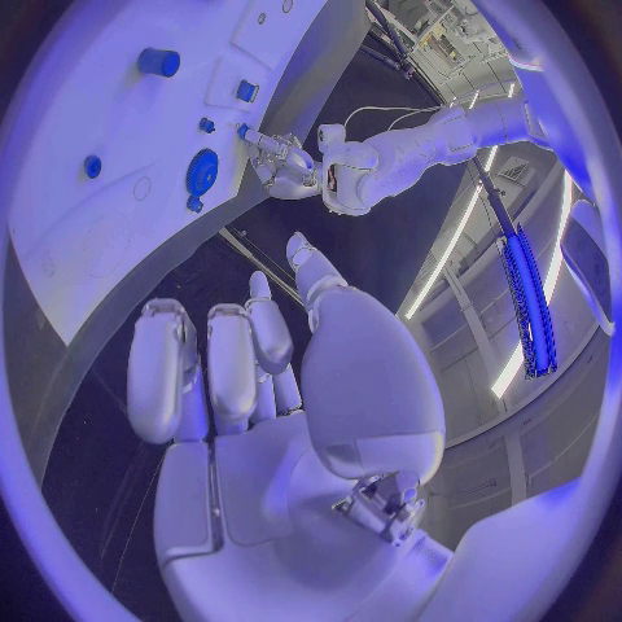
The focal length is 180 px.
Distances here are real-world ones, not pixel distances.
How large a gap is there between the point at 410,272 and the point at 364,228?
0.451 m

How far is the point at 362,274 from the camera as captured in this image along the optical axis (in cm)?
118.2

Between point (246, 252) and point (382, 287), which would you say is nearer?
point (246, 252)

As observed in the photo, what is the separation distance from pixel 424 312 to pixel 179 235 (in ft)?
11.029

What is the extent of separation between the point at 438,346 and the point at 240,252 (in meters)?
2.779

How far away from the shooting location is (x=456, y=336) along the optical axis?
78.66 inches

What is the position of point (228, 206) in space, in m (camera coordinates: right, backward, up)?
(-0.179, -0.362, 0.197)

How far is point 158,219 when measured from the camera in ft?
0.562

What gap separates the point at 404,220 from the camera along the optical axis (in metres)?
1.053

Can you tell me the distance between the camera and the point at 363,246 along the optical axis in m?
1.123

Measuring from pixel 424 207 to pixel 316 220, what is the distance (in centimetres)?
81.0

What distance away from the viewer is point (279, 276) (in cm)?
107.2

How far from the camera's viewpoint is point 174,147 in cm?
13.1

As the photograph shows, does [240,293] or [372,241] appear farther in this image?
[372,241]

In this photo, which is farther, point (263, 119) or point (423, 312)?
point (423, 312)

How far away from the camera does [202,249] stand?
82.9cm

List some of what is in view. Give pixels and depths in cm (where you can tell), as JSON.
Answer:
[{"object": "board", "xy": [104, 248]}, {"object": "round knob", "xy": [202, 172], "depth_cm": 18.8}]

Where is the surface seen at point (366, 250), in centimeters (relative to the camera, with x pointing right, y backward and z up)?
(42.1, -113.0, 32.9)
